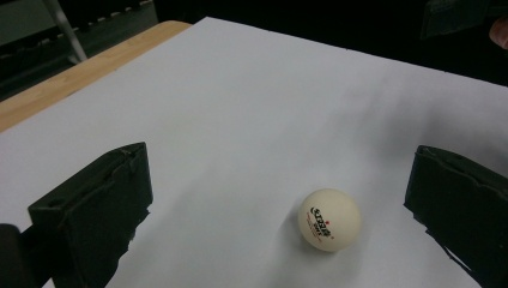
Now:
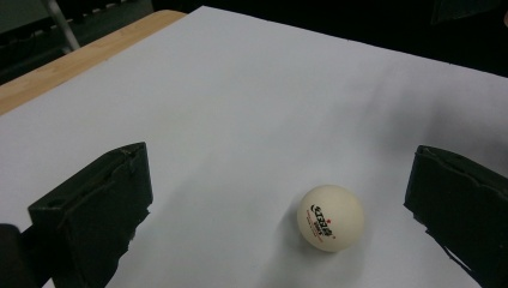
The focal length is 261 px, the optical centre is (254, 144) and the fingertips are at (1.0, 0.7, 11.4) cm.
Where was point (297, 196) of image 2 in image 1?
[298, 199]
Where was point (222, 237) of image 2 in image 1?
[225, 238]
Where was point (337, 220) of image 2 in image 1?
[335, 221]
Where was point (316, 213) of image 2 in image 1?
[316, 215]
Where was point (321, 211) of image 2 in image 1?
[320, 213]
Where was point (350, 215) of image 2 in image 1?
[348, 217]
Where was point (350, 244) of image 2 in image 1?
[348, 244]
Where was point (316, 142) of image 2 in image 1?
[316, 148]
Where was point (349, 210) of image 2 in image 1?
[346, 212]
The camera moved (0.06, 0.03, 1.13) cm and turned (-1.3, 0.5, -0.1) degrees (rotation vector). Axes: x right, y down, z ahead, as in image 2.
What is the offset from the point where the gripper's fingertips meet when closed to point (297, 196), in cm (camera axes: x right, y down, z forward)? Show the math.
Match in image 1: (298, 199)
Lens distortion: small
With the camera's turn undone = (298, 199) rotated by (1.3, -0.5, 0.1) degrees = (295, 193)
Parallax in y = 193 - 196 = -3 px, too small to triangulate
Depth ≈ 19.6 cm
Right of the camera = (x - centre x) * depth / focal length = (297 - 254) * 19.6 / 261 = 3.2 cm
Down from the camera = (y - centre y) * depth / focal length = (196 - 144) * 19.6 / 261 = 3.9 cm
Offset = (right, down, depth) - fingertips = (3.2, 3.9, 19.6) - (1.0, 0.7, 11.4) = (2.2, 3.2, 8.2) cm
If I closed now, would that point be between the fingertips? no
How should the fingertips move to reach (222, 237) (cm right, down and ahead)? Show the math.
Match in image 1: (225, 238)
Lens distortion: small
With the camera's turn undone = (225, 238) rotated by (1.3, -0.5, 0.1) degrees = (223, 231)
Parallax in y = 231 - 237 = -6 px, too small to triangulate
Depth ≈ 17.4 cm
Right of the camera = (x - centre x) * depth / focal length = (222 - 254) * 17.4 / 261 = -2.1 cm
Down from the camera = (y - centre y) * depth / focal length = (237 - 144) * 17.4 / 261 = 6.2 cm
Offset = (right, down, depth) - fingertips = (-2.1, 6.2, 17.4) - (1.0, 0.7, 11.4) = (-3.1, 5.5, 6.0) cm
If I closed now, would that point be between the fingertips? no
